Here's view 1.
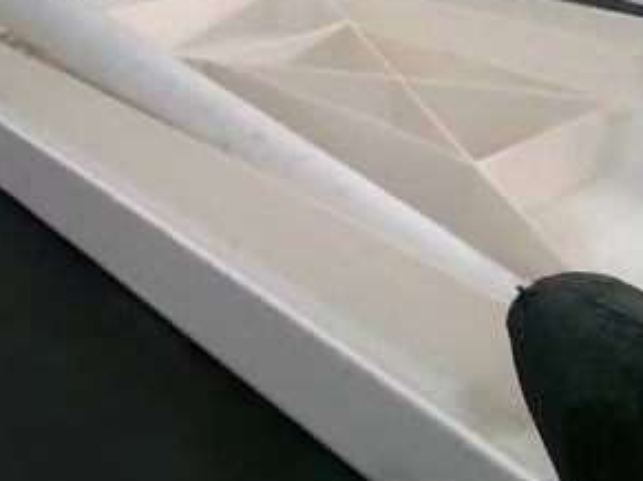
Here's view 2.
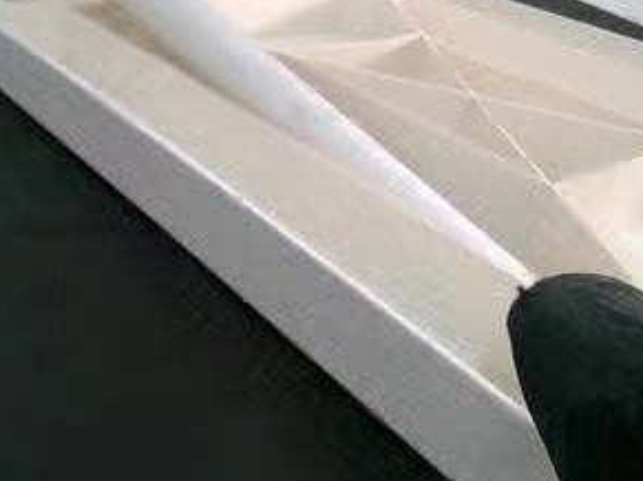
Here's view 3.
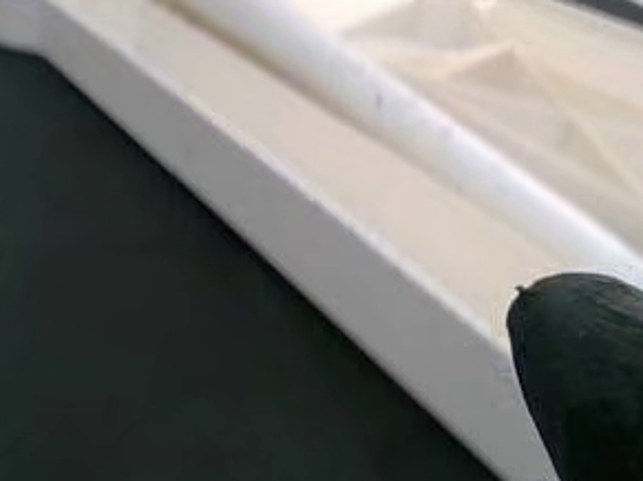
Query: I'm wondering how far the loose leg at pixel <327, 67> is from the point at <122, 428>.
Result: Approximately 143 mm
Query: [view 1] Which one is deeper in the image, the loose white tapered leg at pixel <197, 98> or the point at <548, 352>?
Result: The loose white tapered leg at pixel <197, 98>
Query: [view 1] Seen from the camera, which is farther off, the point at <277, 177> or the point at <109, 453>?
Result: The point at <277, 177>
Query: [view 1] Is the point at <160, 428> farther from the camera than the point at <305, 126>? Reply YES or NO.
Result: NO
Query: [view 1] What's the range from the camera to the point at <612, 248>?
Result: Approximately 327 mm
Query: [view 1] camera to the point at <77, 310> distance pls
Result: Approximately 275 mm
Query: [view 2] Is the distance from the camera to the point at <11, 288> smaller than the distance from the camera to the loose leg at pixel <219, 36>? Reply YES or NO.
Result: YES
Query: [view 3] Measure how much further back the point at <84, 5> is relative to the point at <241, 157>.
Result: Approximately 107 mm
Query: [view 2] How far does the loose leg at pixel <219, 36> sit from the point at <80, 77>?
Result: Approximately 66 mm
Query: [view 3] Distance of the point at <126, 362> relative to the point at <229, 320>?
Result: Approximately 37 mm
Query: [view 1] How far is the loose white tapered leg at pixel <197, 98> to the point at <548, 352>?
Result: Approximately 215 mm
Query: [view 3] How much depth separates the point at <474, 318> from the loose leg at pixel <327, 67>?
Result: Approximately 91 mm
